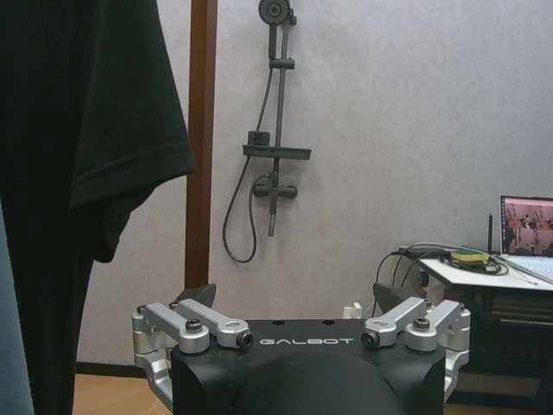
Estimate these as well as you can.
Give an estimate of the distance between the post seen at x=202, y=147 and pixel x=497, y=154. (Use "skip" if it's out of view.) 1.35 m
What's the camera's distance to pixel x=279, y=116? 1.42 m
